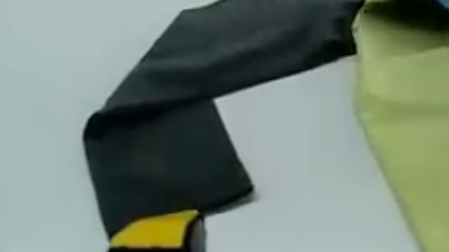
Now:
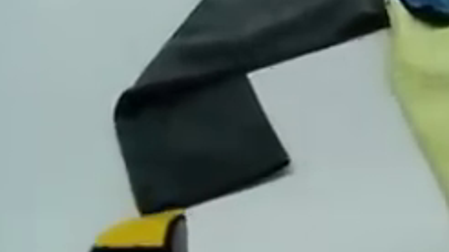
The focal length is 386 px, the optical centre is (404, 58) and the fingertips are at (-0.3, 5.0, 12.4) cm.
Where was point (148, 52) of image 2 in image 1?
[119, 75]
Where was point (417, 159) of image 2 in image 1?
[381, 189]
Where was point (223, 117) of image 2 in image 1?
[189, 142]
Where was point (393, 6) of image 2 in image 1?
[359, 33]
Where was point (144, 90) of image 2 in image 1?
[112, 113]
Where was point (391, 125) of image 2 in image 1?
[355, 153]
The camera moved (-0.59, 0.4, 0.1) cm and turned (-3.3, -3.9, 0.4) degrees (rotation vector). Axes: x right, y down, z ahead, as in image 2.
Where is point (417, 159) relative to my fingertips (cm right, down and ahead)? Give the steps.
Match in image 1: (381, 189)
Lens distortion: small
Corrected for the turn = (381, 189) rotated by (3.3, 3.9, -0.4) degrees = (408, 165)
Shift in x = 408 - 417 = -9 px, too small to triangulate
Depth ≈ 20.1 cm
Right of the camera = (x - centre x) · depth / focal length = (417 - 404) · 20.1 / 386 = 0.7 cm
Down from the camera = (y - centre y) · depth / focal length = (159 - 58) · 20.1 / 386 = 5.3 cm
From the fingertips = (right, down, depth) - fingertips = (0.7, 5.3, 20.1) - (-0.3, 5.0, 12.4) = (1.0, 0.3, 7.7) cm
Is that point where the fingertips would close? no
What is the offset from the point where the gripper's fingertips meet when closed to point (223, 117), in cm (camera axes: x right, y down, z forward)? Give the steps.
Match in image 1: (189, 142)
Lens distortion: too large to triangulate
Depth ≈ 20.9 cm
Right of the camera ≈ -10.7 cm
Down from the camera ≈ 3.5 cm
From the fingertips = (right, down, depth) - fingertips = (-10.7, 3.5, 20.9) - (-0.3, 5.0, 12.4) = (-10.4, -1.5, 8.5) cm
Is that point where the fingertips would close? no
